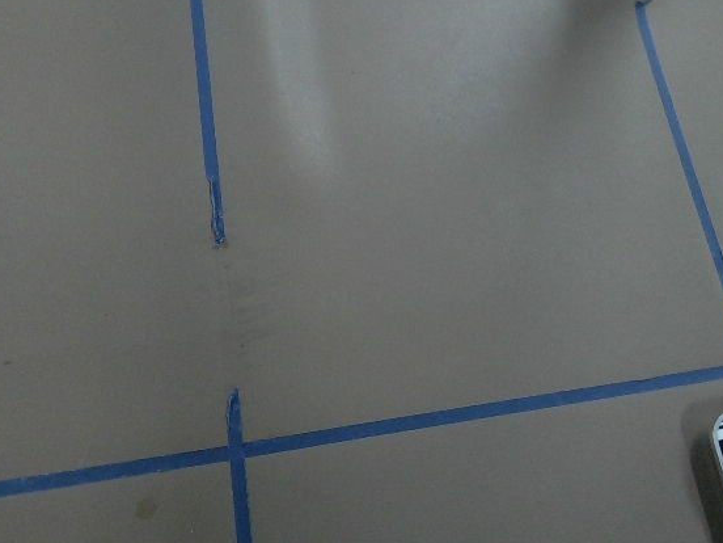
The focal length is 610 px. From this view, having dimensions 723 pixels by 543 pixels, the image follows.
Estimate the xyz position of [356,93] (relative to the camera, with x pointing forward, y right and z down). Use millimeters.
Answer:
(503, -4, -147)

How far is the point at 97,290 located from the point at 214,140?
0.464ft

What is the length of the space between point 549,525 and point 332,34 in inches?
16.52

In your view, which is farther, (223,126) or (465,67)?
(465,67)

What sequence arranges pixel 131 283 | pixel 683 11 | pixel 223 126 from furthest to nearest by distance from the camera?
pixel 683 11
pixel 223 126
pixel 131 283

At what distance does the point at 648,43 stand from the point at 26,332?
566 mm

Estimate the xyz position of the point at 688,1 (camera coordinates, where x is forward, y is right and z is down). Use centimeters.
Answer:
(56.6, 31.2, -25.8)

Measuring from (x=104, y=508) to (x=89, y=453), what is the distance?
0.119 ft

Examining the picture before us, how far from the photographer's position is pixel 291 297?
1.479 ft

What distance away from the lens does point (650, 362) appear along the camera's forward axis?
1.520 ft

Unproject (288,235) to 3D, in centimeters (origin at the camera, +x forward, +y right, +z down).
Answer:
(46.4, -5.5, -2.7)

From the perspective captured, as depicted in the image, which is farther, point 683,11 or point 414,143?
point 683,11

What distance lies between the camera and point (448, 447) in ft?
1.416

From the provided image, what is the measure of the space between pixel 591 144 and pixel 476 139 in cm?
10.1

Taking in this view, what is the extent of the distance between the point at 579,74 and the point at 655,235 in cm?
15.8

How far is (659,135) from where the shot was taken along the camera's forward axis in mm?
522

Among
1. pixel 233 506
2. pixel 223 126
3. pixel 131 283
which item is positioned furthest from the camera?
pixel 223 126

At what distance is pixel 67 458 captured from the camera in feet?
1.333

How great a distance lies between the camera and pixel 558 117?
51.6 centimetres

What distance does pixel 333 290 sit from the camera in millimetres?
455

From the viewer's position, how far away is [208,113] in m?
0.485

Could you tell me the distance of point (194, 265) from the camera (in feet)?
1.476

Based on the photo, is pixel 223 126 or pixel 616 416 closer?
pixel 616 416
